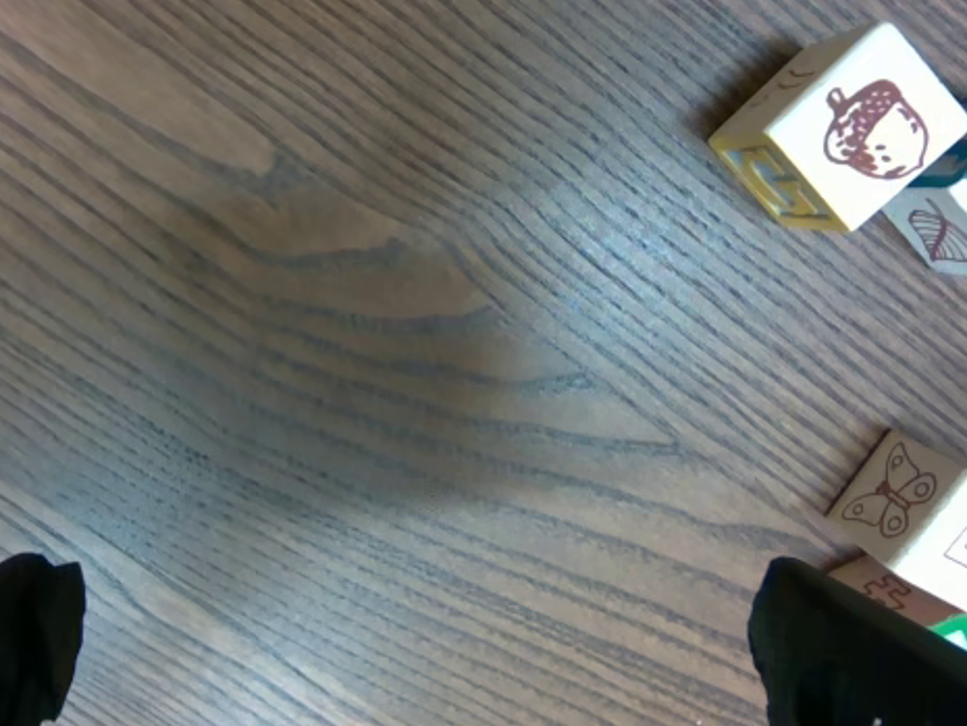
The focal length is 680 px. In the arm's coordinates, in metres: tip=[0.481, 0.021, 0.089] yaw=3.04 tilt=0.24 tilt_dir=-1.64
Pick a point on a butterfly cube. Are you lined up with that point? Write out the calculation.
Butterfly cube: pixel (951, 529)
Where the gripper would land: (392, 408)
Error right in the picture ≈ 0.133 m
Error up in the picture ≈ -0.019 m
Picture right, in the arm's axes = (cos(yaw), sin(yaw)) = (cos(3.04), sin(3.04)) = (-0.995, 0.101)
Picture up, in the arm's axes = (-sin(yaw), cos(yaw)) = (-0.101, -0.995)
Move = error right × picture right + error up × picture up = 0.133 × (-0.995, 0.101) + (-0.019) × (-0.101, -0.995) = (-0.130, 0.032) m
New position = tip + move = (0.481, 0.021) + (-0.130, 0.032) = (0.351, 0.053) m
Length of the move = √((-0.130)² + 0.032²) = 0.134 m
Lined up (within 0.02 m)? 0.134 ≥ 0.02, so no
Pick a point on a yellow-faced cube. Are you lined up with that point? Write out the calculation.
Yellow-faced cube: pixel (853, 119)
Where the gripper would land: (392, 408)
Error right in the picture ≈ 0.094 m
Error up in the picture ≈ 0.073 m
Picture right, in the arm's axes = (cos(yaw), sin(yaw)) = (cos(3.04), sin(3.04)) = (-0.995, 0.101)
Picture up, in the arm's axes = (-sin(yaw), cos(yaw)) = (-0.101, -0.995)
Move = error right × picture right + error up × picture up = 0.094 × (-0.995, 0.101) + 0.073 × (-0.101, -0.995) = (-0.101, -0.063) m
New position = tip + move = (0.481, 0.021) + (-0.101, -0.063) = (0.380, -0.042) m
Length of the move = √((-0.101)² + (-0.063)²) = 0.119 m
Lined up (within 0.02 m)? 0.119 ≥ 0.02, so no
